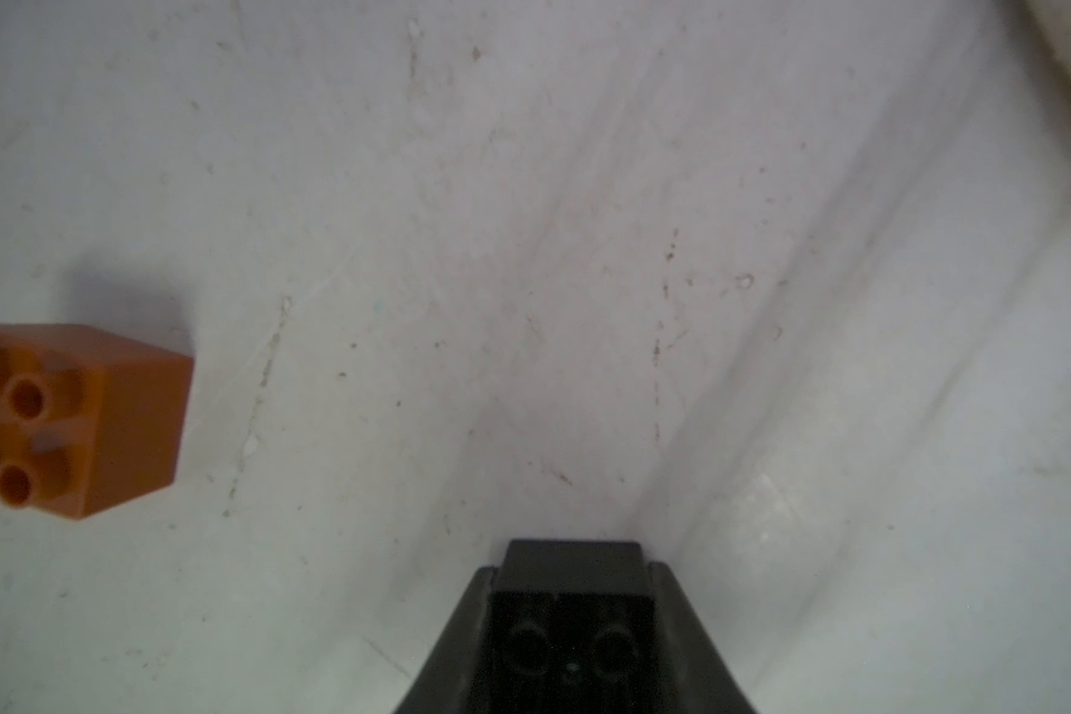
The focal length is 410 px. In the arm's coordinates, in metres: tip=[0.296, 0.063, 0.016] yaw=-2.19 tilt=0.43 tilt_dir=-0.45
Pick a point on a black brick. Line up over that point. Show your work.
Black brick: at (571, 608)
Spot straight below the gripper: (572, 588)
Gap right in the image ≈ 0.001 m
Gap up in the image ≈ 0.006 m (measured in the arm's xy plane; from this camera angle, the point appears below the landing spot)
Image right, in the arm's axes = (cos(yaw), sin(yaw)) = (cos(-2.19), sin(-2.19)) = (-0.580, -0.814)
Image up, in the arm's axes = (-sin(yaw), cos(yaw)) = (0.814, -0.580)
Move = gap right × image right + gap up × image up = 0.001 × (-0.580, -0.814) + 0.006 × (0.814, -0.580) = (0.004, -0.004) m
New position = tip + move = (0.296, 0.063) + (0.004, -0.004) = (0.300, 0.059) m
Length of the move = √(0.004² + (-0.004)²) = 0.006 m
Lined up before the move (within 0.02 m)? 0.006 < 0.02, so yes
